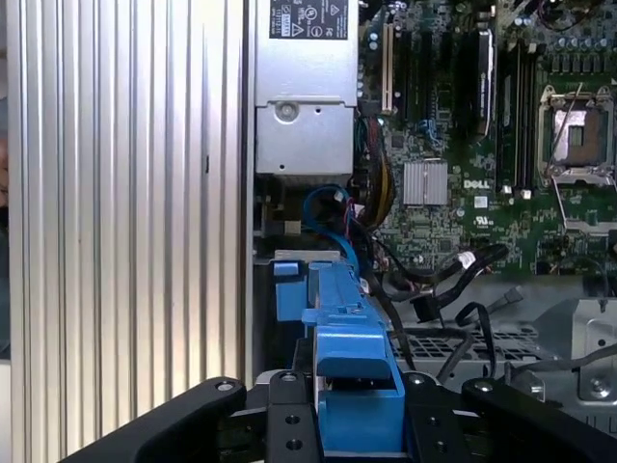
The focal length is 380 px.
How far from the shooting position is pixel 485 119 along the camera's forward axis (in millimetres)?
315

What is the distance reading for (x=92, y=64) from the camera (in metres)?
0.41

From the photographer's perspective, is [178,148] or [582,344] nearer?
[582,344]

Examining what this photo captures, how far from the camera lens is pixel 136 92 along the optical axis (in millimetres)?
413

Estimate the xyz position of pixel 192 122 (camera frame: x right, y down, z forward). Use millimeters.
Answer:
(-128, -124, 415)

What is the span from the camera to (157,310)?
421mm

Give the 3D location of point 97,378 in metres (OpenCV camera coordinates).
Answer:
(-0.241, 0.162, 0.429)

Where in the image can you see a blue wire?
[330, 204]

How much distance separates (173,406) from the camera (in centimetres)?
9.5

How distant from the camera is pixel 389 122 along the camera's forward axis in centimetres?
38.4

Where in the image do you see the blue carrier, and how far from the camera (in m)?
(349,380), 0.106 m

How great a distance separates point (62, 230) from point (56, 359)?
146 mm

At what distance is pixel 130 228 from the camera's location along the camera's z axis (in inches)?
16.53

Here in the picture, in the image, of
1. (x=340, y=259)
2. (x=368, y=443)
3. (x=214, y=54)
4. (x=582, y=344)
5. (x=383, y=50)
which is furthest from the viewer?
(x=214, y=54)

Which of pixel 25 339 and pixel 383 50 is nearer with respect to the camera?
pixel 383 50

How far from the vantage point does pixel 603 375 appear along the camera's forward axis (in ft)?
1.03

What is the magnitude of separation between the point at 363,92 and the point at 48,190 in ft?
1.18

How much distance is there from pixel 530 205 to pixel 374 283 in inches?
8.43

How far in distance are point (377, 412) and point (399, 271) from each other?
301mm
